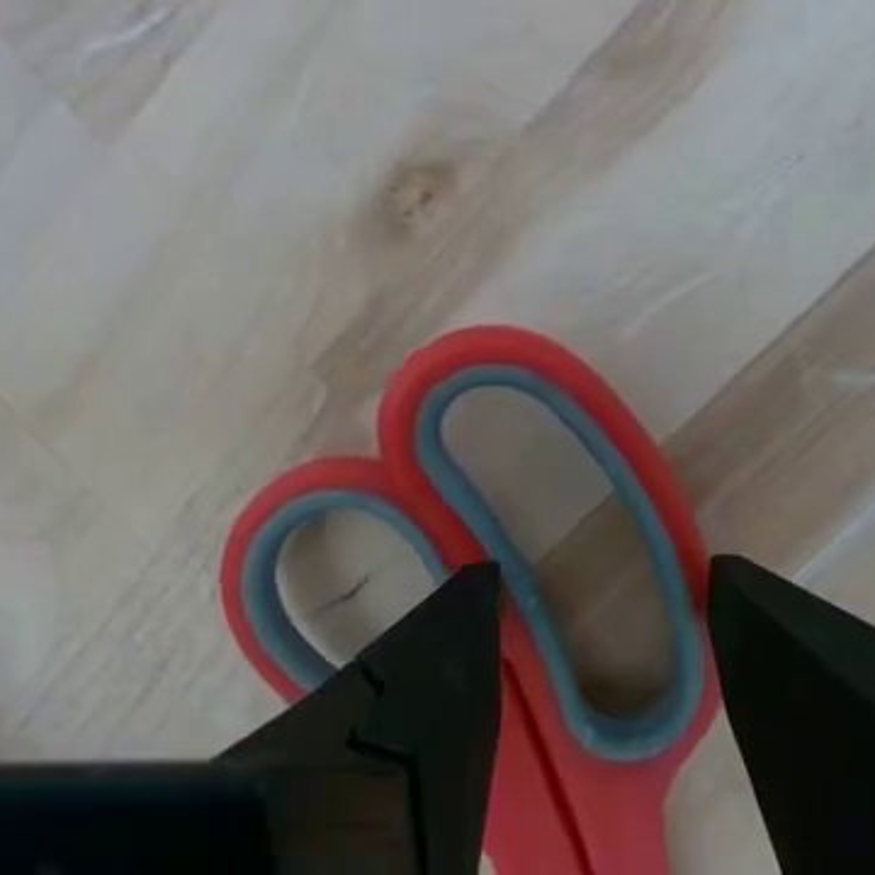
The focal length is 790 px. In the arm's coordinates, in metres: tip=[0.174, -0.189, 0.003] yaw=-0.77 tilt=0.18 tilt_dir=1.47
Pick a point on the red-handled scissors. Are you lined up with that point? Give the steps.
Red-handled scissors: at (521, 560)
Where the gripper would land: (602, 544)
Gap right in the picture ~ -0.013 m
Gap up in the picture ~ -0.003 m
Picture right, in the arm's axes = (cos(yaw), sin(yaw)) = (cos(-0.77), sin(-0.77)) = (0.718, -0.696)
Picture up, in the arm's axes = (-sin(yaw), cos(yaw)) = (0.696, 0.718)
Move = gap right * picture right + gap up * picture up = -0.013 * (0.718, -0.696) + (-0.003) * (0.696, 0.718) = (-0.011, 0.007) m
New position = tip + move = (0.174, -0.189) + (-0.011, 0.007) = (0.163, -0.182) m
Length of the move = sqrt((-0.011)**2 + 0.007**2) = 0.013 m
Lined up (within 0.02 m)? 0.013 < 0.02, so yes
